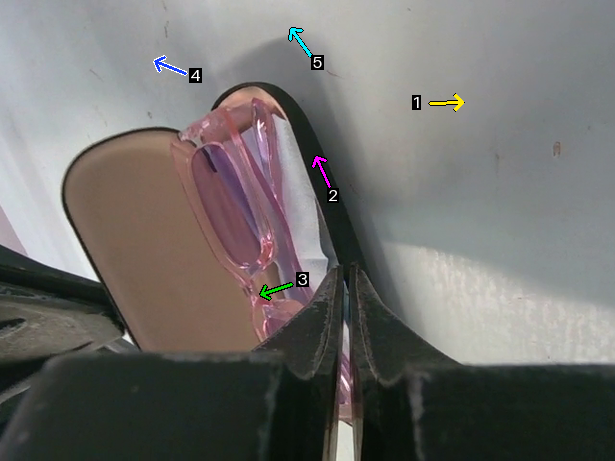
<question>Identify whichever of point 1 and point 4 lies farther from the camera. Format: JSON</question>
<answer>{"answer": "point 4"}</answer>
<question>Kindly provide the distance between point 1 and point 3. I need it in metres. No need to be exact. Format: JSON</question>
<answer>{"answer_m": 0.10}</answer>
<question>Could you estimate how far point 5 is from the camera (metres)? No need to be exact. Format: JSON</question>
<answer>{"answer_m": 0.15}</answer>
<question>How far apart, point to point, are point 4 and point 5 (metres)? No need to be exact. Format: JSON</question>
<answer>{"answer_m": 0.10}</answer>
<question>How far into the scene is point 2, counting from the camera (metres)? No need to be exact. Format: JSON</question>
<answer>{"answer_m": 0.15}</answer>
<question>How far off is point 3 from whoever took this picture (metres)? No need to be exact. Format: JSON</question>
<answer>{"answer_m": 0.16}</answer>
